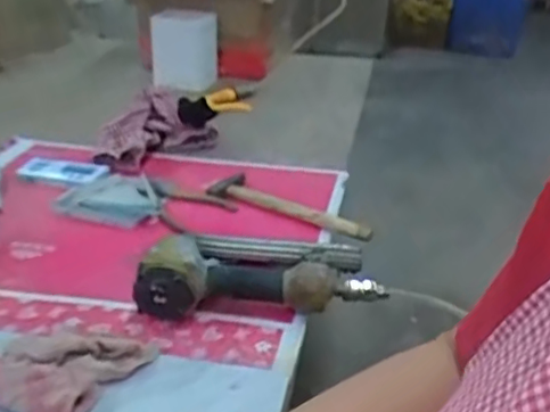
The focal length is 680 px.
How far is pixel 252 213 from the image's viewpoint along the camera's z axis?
905mm

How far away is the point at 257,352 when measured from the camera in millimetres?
657

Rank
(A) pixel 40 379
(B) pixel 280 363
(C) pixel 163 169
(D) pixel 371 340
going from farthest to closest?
(D) pixel 371 340 > (C) pixel 163 169 > (B) pixel 280 363 > (A) pixel 40 379

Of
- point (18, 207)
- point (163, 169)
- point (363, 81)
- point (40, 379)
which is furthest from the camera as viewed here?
point (363, 81)

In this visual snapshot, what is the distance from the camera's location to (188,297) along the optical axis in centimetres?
68.4

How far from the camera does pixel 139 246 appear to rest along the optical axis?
0.858 metres

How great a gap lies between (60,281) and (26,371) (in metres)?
0.225

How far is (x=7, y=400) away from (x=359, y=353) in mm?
1272

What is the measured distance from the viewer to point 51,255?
840mm

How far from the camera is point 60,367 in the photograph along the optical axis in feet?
1.894

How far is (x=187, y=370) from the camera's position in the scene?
0.617 metres

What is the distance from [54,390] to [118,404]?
53 millimetres

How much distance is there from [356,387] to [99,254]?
556 mm

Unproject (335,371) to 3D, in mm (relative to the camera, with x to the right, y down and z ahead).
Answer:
(150, 412, 1683)

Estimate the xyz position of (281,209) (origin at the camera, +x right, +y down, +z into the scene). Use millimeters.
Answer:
(9, 5, 923)

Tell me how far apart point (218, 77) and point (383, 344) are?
0.804 meters

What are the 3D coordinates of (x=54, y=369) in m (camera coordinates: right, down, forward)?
(-0.186, 0.138, 0.574)

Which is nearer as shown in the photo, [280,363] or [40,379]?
[40,379]

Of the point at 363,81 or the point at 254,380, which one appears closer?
the point at 254,380

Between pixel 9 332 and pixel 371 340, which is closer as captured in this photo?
pixel 9 332

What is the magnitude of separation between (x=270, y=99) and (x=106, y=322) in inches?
30.70

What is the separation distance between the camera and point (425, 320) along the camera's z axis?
182.7 centimetres

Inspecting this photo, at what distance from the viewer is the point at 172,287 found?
2.205 ft
